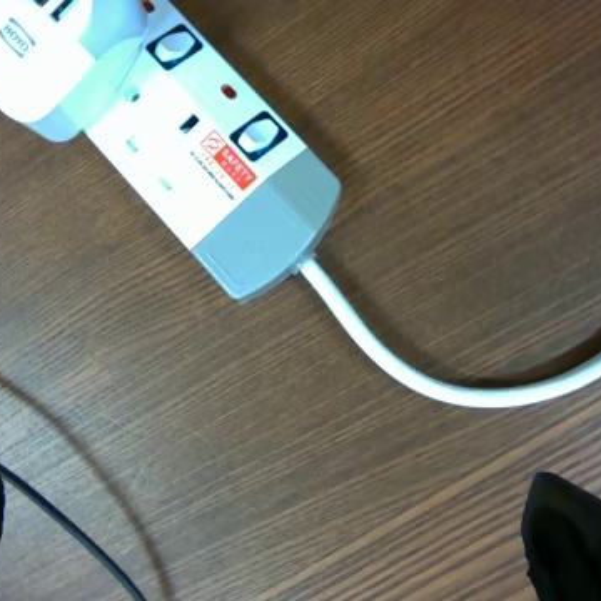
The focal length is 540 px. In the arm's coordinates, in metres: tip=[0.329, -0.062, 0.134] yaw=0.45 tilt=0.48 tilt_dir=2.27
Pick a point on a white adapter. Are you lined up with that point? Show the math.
White adapter: pixel (104, 67)
Where the gripper would land: (306, 391)
Offset right in the image ≈ -0.076 m
Offset up in the image ≈ 0.128 m
Image right, in the arm's axes = (cos(yaw), sin(yaw)) = (cos(0.45), sin(0.45)) = (0.900, 0.435)
Image up, in the arm's axes = (-sin(yaw), cos(yaw)) = (-0.435, 0.900)
Move = offset right · image right + offset up · image up = -0.076 · (0.900, 0.435) + 0.128 · (-0.435, 0.900) = (-0.124, 0.082) m
New position = tip + move = (0.329, -0.062) + (-0.124, 0.082) = (0.205, 0.020) m
Distance to move = √((-0.124)² + 0.082²) = 0.149 m
Lined up (within 0.02 m)? 0.149 ≥ 0.02, so no
